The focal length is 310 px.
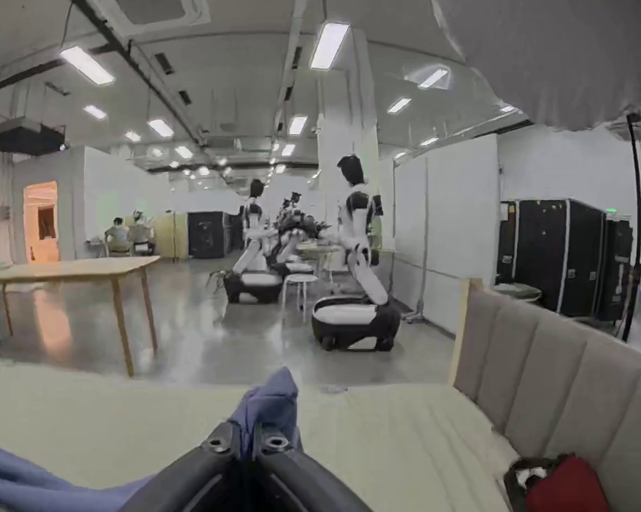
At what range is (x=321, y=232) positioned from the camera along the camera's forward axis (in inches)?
87.24

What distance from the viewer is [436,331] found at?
293.0cm

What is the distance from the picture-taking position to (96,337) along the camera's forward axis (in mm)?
2298

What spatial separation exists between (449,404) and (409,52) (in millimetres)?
7291

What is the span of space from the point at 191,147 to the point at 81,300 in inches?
225.81

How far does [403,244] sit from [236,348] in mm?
2310

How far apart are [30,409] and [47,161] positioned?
24.849 ft

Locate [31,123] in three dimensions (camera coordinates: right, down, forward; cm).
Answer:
(-546.7, -300.8, 394.6)

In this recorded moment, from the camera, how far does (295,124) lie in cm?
672.2

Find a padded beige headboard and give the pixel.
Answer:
(608,403)

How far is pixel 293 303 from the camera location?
3.809 meters

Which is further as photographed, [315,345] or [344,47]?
[344,47]

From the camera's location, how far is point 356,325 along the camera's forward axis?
2292 millimetres

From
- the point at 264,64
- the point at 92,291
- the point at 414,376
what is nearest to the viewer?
the point at 414,376

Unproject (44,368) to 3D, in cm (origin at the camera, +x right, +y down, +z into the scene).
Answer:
(-104.1, 41.2, 79.0)

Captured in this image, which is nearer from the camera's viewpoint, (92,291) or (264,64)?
(92,291)

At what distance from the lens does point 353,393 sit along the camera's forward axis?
918 millimetres

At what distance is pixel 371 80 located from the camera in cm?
560.9
